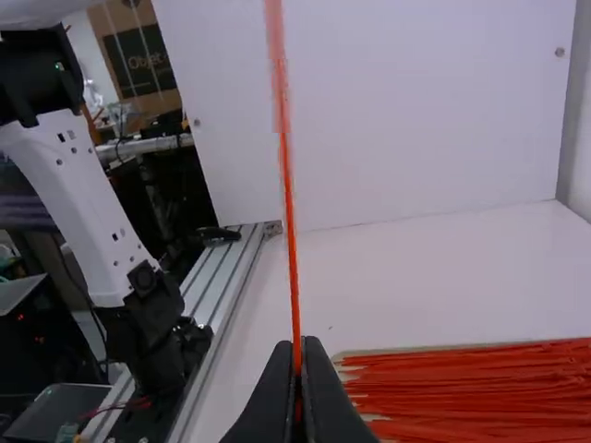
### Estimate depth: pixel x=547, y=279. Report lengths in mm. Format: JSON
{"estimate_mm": 568}

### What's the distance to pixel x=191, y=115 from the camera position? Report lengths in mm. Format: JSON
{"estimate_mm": 799}

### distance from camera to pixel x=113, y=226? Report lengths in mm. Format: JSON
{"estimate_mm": 366}

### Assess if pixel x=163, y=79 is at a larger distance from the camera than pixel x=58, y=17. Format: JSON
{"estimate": true}

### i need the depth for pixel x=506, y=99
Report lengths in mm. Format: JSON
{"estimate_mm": 715}

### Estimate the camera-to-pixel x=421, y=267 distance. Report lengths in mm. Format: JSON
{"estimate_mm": 662}

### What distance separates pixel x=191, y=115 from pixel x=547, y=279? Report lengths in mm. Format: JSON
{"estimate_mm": 747}

